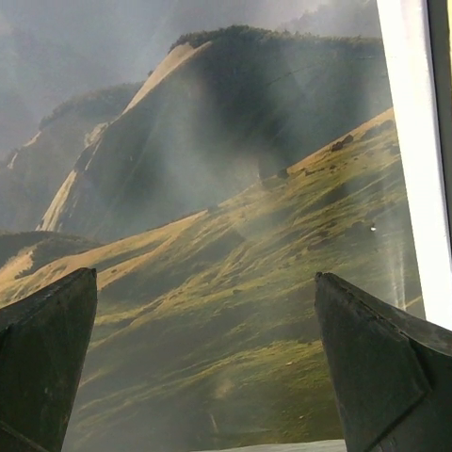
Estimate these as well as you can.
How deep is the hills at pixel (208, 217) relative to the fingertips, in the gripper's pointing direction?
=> roughly 26 millimetres
